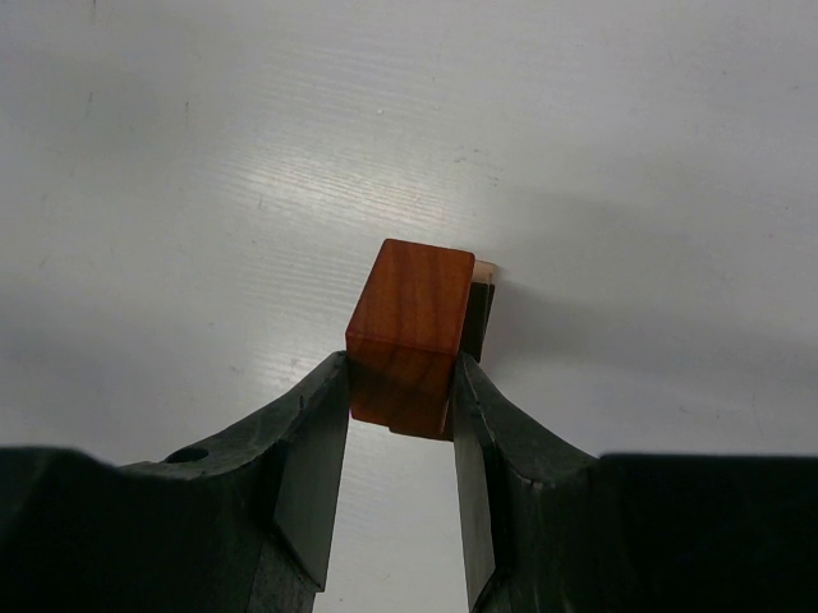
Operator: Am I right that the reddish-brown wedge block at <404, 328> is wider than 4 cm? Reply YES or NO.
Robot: NO
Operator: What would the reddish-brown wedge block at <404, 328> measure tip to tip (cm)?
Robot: 5.5 cm
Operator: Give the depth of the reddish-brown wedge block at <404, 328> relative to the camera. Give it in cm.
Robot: 13.3 cm
